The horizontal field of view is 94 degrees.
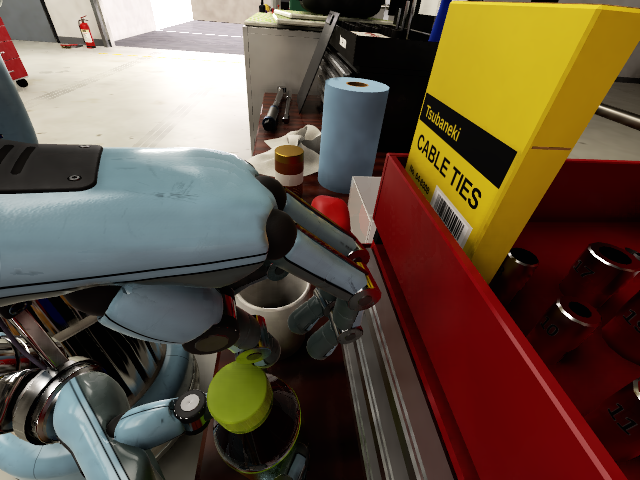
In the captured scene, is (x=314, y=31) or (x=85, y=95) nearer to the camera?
(x=314, y=31)

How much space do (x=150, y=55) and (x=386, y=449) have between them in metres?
7.313

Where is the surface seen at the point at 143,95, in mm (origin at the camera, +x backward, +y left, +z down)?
(-3599, 2118, -1734)

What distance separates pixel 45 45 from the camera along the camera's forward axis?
565.9 cm

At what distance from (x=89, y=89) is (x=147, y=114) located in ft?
4.152

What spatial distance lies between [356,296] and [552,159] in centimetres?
9.6

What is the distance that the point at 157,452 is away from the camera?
0.804 meters

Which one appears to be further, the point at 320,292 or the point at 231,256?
the point at 320,292

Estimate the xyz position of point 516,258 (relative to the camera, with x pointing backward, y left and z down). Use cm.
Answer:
(-17.5, -11.5, 1.1)

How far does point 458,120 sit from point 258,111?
1.360 m

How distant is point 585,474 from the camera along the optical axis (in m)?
0.078

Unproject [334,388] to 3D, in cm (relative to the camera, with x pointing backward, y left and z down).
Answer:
(-32.3, -1.6, 16.0)

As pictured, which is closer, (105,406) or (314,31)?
(105,406)

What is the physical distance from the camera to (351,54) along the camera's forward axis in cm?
72.6

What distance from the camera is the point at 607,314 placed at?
0.195 meters

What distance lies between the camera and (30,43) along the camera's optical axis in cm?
570.0

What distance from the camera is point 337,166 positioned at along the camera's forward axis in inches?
24.44

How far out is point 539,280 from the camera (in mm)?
215

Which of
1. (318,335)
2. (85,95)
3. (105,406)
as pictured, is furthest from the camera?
(85,95)

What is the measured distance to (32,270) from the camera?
2.94 inches

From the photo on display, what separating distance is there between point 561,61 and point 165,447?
42.78 inches

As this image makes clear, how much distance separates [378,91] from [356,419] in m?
0.514

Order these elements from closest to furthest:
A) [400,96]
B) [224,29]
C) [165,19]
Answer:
[400,96], [224,29], [165,19]
